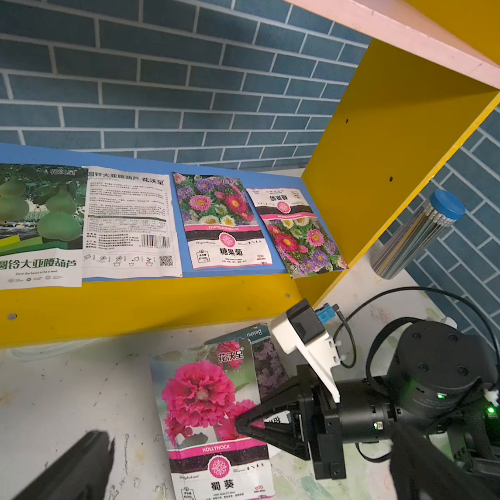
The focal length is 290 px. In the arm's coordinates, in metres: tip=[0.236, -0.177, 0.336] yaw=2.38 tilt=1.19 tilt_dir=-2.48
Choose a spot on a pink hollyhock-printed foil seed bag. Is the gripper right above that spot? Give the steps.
Pink hollyhock-printed foil seed bag: pixel (208, 412)
Going straight down, the gripper lands at: (170, 489)
Error right in the picture ≈ 0.037 m
Error up in the picture ≈ 0.070 m
Picture right, in the arm's axes = (cos(yaw), sin(yaw)) = (cos(2.38), sin(2.38)) = (-0.724, 0.690)
Picture up, in the arm's axes = (-sin(yaw), cos(yaw)) = (-0.690, -0.724)
Move = error right · picture right + error up · picture up = 0.037 · (-0.724, 0.690) + 0.070 · (-0.690, -0.724) = (-0.075, -0.025) m
Target = tip + move = (0.236, -0.177) + (-0.075, -0.025) = (0.161, -0.202) m
Distance to move = √((-0.075)² + (-0.025)²) = 0.079 m
Lined up (within 0.02 m)? 0.079 ≥ 0.02, so no
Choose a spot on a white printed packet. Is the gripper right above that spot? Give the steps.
White printed packet: pixel (128, 222)
Going straight down, the gripper lands at: (170, 489)
Error right in the picture ≈ -0.093 m
Error up in the picture ≈ 0.248 m
Picture right, in the arm's axes = (cos(yaw), sin(yaw)) = (cos(2.38), sin(2.38)) = (-0.724, 0.690)
Picture up, in the arm's axes = (-sin(yaw), cos(yaw)) = (-0.690, -0.724)
Move = error right · picture right + error up · picture up = -0.093 · (-0.724, 0.690) + 0.248 · (-0.690, -0.724) = (-0.104, -0.244) m
Target = tip + move = (0.236, -0.177) + (-0.104, -0.244) = (0.132, -0.421) m
Distance to move = √((-0.104)² + (-0.244)²) = 0.265 m
Lined up (within 0.02 m)? 0.265 ≥ 0.02, so no
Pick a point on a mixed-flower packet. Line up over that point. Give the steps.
Mixed-flower packet: pixel (222, 222)
Going straight down, the gripper lands at: (170, 489)
Error right in the picture ≈ 0.024 m
Error up in the picture ≈ 0.292 m
Picture right, in the arm's axes = (cos(yaw), sin(yaw)) = (cos(2.38), sin(2.38)) = (-0.724, 0.690)
Picture up, in the arm's axes = (-sin(yaw), cos(yaw)) = (-0.690, -0.724)
Move = error right · picture right + error up · picture up = 0.024 · (-0.724, 0.690) + 0.292 · (-0.690, -0.724) = (-0.219, -0.195) m
Target = tip + move = (0.236, -0.177) + (-0.219, -0.195) = (0.017, -0.372) m
Distance to move = √((-0.219)² + (-0.195)²) = 0.293 m
Already lined up (within 0.02 m)? 0.293 ≥ 0.02, so no
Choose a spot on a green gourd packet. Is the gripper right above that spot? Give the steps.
Green gourd packet: pixel (16, 222)
Going straight down, the gripper lands at: (170, 489)
Error right in the picture ≈ -0.197 m
Error up in the picture ≈ 0.212 m
Picture right, in the arm's axes = (cos(yaw), sin(yaw)) = (cos(2.38), sin(2.38)) = (-0.724, 0.690)
Picture up, in the arm's axes = (-sin(yaw), cos(yaw)) = (-0.690, -0.724)
Move = error right · picture right + error up · picture up = -0.197 · (-0.724, 0.690) + 0.212 · (-0.690, -0.724) = (-0.004, -0.289) m
Target = tip + move = (0.236, -0.177) + (-0.004, -0.289) = (0.232, -0.466) m
Distance to move = √((-0.004)² + (-0.289)²) = 0.289 m
Lined up (within 0.02 m)? 0.289 ≥ 0.02, so no
